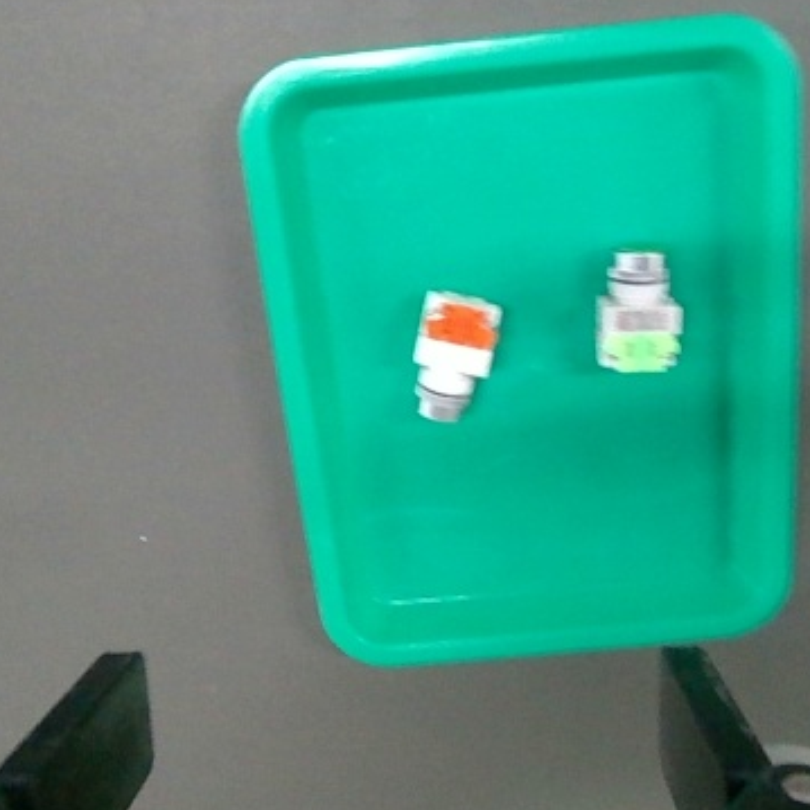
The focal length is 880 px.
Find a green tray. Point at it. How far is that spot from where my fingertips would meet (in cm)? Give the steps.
Where the fingertips would meet: at (407, 708), depth ≈ 16.4 cm
Green tray: at (524, 585), depth ≈ 51.6 cm
Forward = object depth − fingertip depth = 51.6 − 16.4 = 35.2 cm
Right of the fingertips ≈ 4.7 cm
Down from the fingertips ≈ 6.0 cm
Distance = √(forward² + right² + down²) = √(35.2² + 4.7² + 6.0²) = 36.0 cm
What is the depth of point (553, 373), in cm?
47.7
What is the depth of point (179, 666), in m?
0.53
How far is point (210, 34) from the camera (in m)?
0.42
